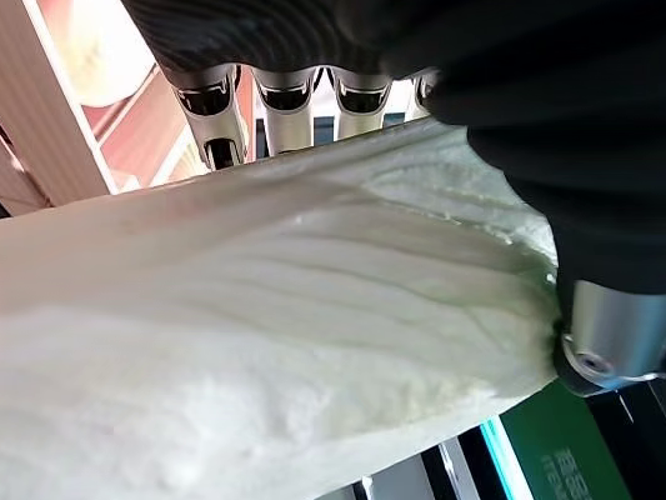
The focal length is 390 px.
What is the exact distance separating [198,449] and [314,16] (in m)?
0.086

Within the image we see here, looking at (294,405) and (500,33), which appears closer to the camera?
(500,33)

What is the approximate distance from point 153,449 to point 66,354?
0.026 metres

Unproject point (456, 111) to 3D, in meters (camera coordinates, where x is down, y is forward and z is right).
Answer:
(-0.021, 0.063, 0.019)

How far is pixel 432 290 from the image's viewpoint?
91mm

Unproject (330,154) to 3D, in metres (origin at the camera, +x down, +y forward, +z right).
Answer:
(-0.022, 0.094, -0.001)

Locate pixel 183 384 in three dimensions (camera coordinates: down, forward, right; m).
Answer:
(0.029, 0.081, -0.032)

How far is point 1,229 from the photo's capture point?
0.082 m

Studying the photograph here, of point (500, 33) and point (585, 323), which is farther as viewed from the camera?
point (585, 323)

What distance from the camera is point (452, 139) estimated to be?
97mm

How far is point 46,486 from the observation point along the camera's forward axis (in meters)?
0.071

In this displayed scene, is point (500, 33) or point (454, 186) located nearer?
point (500, 33)

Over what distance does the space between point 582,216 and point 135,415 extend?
3.56 inches

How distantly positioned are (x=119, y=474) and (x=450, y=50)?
9.4 centimetres

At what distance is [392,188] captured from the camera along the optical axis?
9.5 cm

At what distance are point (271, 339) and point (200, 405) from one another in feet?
0.067

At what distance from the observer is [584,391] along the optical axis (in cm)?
9.3

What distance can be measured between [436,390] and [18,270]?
96 millimetres

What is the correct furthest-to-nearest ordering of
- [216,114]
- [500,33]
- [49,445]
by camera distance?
[216,114], [49,445], [500,33]

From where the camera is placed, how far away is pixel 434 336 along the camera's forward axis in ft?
0.300

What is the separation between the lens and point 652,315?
0.073m

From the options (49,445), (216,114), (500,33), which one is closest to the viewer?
(500,33)

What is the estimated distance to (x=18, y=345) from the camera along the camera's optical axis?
76 millimetres
